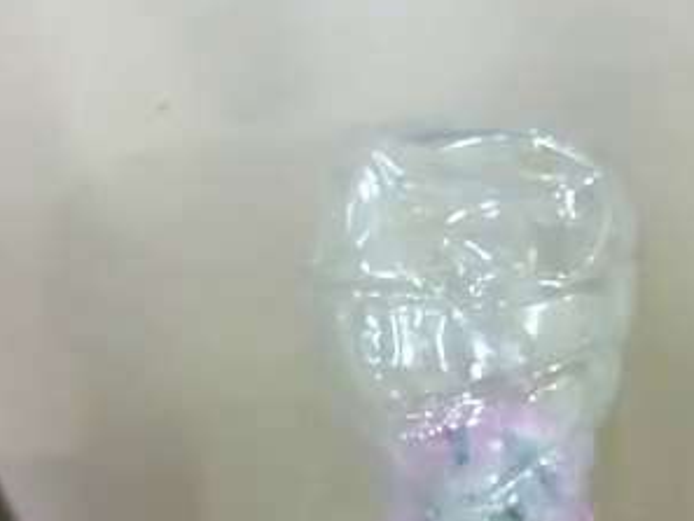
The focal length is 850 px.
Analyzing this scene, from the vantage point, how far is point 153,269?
0.662 ft

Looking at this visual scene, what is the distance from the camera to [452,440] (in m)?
0.107

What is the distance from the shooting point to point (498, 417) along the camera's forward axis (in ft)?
0.353

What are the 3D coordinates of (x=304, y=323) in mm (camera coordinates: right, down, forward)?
(-10, 14, 198)

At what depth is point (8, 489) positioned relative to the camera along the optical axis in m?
0.222

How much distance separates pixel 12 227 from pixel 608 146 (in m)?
0.144

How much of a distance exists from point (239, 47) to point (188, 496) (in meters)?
0.112

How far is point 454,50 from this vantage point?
0.180m

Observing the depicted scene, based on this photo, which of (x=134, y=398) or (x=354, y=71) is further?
(x=134, y=398)

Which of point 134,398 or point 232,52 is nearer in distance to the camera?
point 232,52

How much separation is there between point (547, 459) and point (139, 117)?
0.130 m

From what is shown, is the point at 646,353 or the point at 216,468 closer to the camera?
the point at 646,353

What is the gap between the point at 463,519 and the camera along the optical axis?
0.105 m

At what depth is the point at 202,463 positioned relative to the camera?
8.26 inches

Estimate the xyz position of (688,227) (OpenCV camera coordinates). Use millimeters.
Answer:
(75, -8, 179)

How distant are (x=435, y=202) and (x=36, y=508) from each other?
0.162 metres

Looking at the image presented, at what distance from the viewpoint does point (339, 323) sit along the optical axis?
11.8cm

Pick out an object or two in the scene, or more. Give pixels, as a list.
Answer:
- clear plastic bottle (480, 314)
